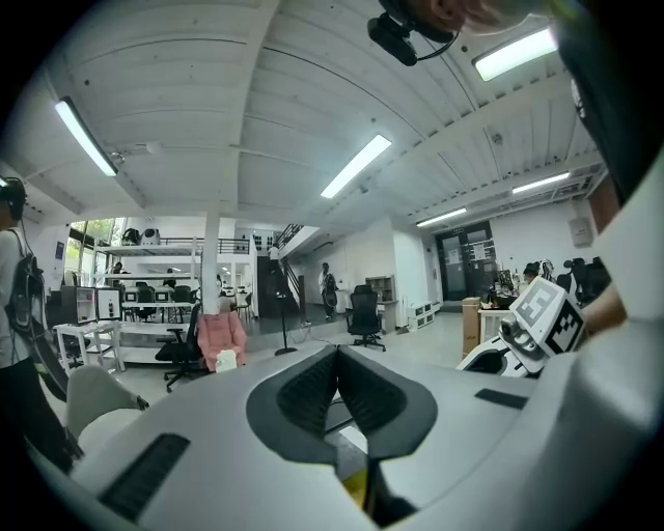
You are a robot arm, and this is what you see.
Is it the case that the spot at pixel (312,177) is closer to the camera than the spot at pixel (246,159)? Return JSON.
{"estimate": false}

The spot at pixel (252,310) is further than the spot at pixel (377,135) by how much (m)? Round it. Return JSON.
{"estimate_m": 3.3}

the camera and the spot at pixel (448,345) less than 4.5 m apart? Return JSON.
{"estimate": true}

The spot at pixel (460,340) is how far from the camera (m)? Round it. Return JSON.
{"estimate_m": 2.2}

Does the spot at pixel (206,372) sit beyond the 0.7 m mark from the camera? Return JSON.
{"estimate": true}

